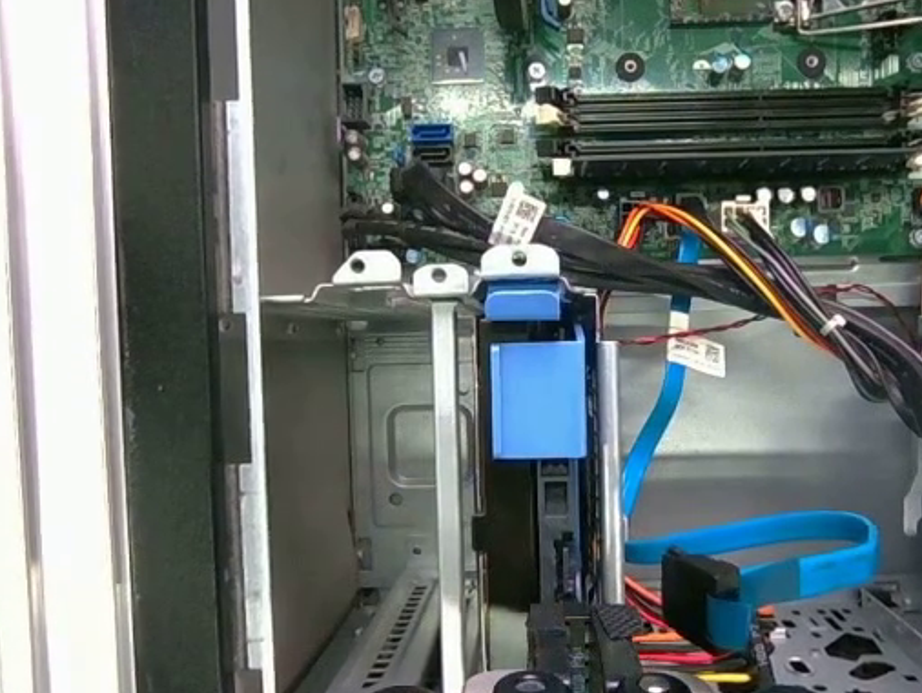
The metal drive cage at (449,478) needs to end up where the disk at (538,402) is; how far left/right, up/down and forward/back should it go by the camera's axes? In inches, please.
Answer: Right 0.8 in, up 0.7 in, back 0.2 in.
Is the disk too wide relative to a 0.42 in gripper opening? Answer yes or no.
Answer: Yes.
